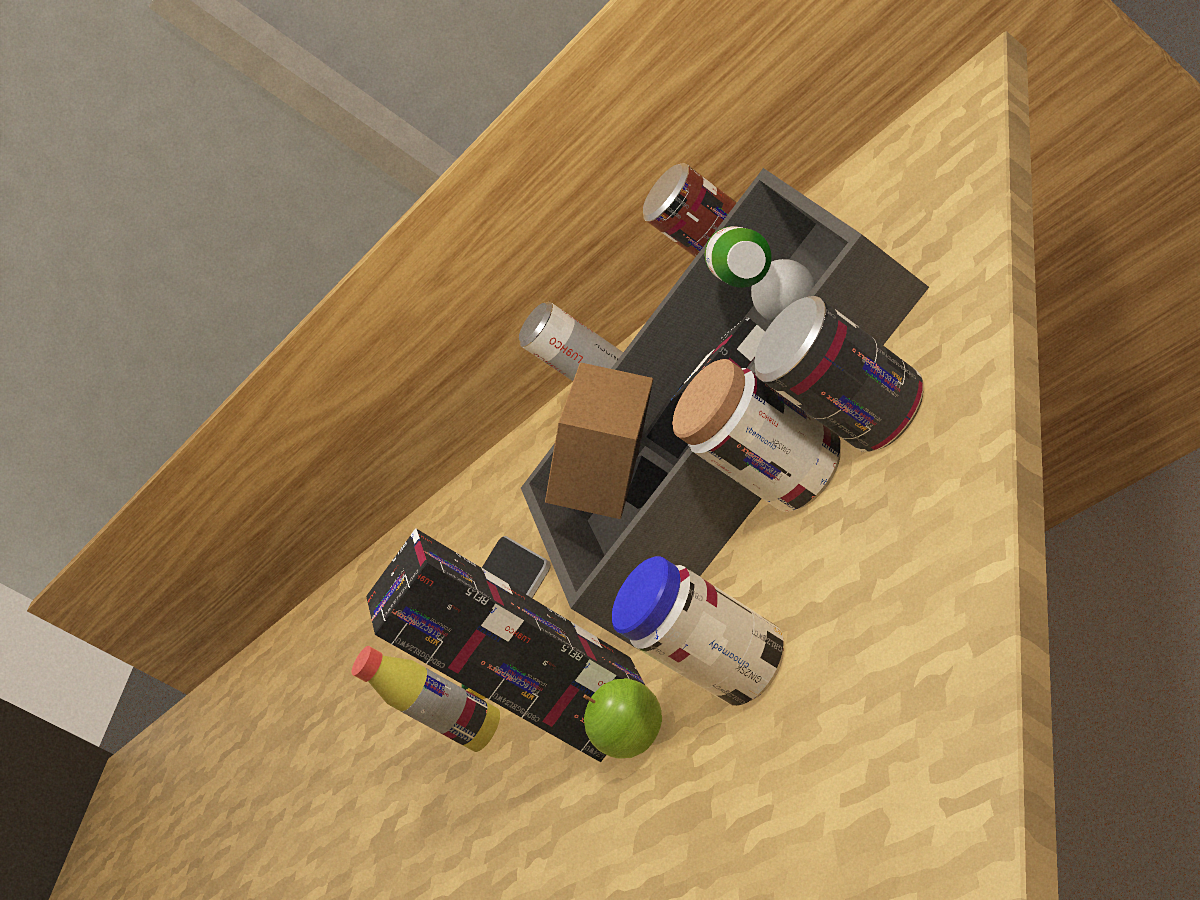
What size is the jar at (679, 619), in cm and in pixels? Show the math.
Real size ≈ 12.8 cm
Opposite edges: (623, 584), (774, 678)
Size in pixels = √((774 − 623)² + (678 − 584)²) = 178 px
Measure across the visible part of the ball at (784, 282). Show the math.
Real size ≈ 5.5 cm
Opposite edges: (757, 310), (802, 265)
Size in pixels = √((802 − 757)² + (310 − 265)²) = 64 px
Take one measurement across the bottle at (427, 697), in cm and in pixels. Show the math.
Real size ≈ 14.7 cm
Opposite edges: (356, 658), (493, 734)
Size in pixels = √((493 − 356)² + (734 − 658)²) = 157 px
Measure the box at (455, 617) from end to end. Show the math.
Real size ≈ 18.4 cm
Opposite edges: (383, 574), (583, 694)
Size in pixels = √((583 − 383)² + (694 − 574)²) = 233 px
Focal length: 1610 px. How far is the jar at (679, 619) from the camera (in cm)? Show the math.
Distance from the camera = focal length × real size / size in pixels = 1610 × 12.8 / 178 = 115.8 cm
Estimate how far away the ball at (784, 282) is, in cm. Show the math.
Distance from the camera = focal length × real size / size in pixels = 1610 × 5.5 / 64 = 138.4 cm
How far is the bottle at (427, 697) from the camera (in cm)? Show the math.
Distance from the camera = focal length × real size / size in pixels = 1610 × 14.7 / 157 = 150.7 cm
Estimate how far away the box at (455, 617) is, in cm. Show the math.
Distance from the camera = focal length × real size / size in pixels = 1610 × 18.4 / 233 = 127.1 cm
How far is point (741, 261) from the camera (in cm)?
130.6
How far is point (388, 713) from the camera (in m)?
1.731
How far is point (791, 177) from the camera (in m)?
1.788
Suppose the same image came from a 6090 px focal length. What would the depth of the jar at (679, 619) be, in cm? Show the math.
Distance from the camera = focal length × real size / size in pixels = 6090 × 12.8 / 178 = 437.9 cm
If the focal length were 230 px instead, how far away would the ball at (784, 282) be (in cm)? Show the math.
Distance from the camera = focal length × real size / size in pixels = 230 × 5.5 / 64 = 19.8 cm
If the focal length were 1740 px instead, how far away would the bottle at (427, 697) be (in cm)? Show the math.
Distance from the camera = focal length × real size / size in pixels = 1740 × 14.7 / 157 = 162.9 cm
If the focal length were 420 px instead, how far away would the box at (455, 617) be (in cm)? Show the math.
Distance from the camera = focal length × real size / size in pixels = 420 × 18.4 / 233 = 33.2 cm
